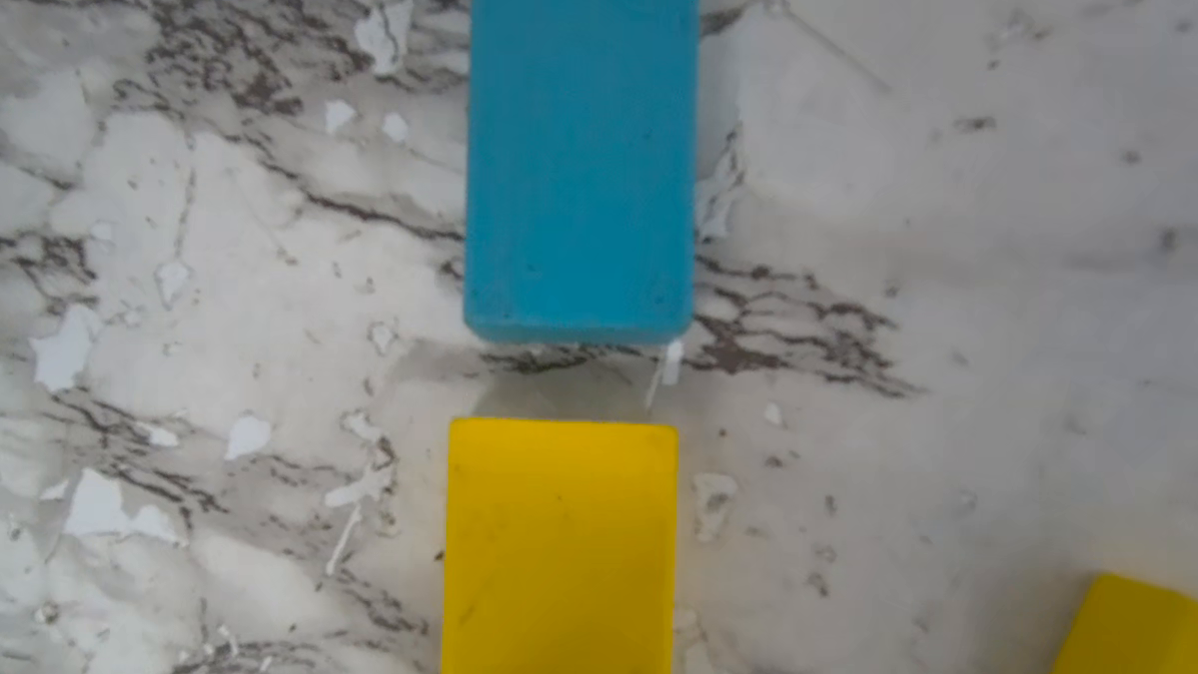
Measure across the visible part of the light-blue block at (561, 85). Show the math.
Physical span ≈ 2.8 cm
Opposite edges: (472, 83), (695, 88)
Span in the image = √((695 − 472)² + (88 − 83)²) = 223 px
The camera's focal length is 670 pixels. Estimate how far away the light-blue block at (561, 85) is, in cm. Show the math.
Depth = focal length × physical span / span in the image = 670 × 2.8 / 223 = 8.4 cm
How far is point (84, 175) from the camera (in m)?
0.104
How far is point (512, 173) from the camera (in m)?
0.086
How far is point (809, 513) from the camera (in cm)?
9.9
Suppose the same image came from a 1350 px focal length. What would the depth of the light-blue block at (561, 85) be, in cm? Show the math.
Depth = focal length × physical span / span in the image = 1350 × 2.8 / 223 = 17.0 cm
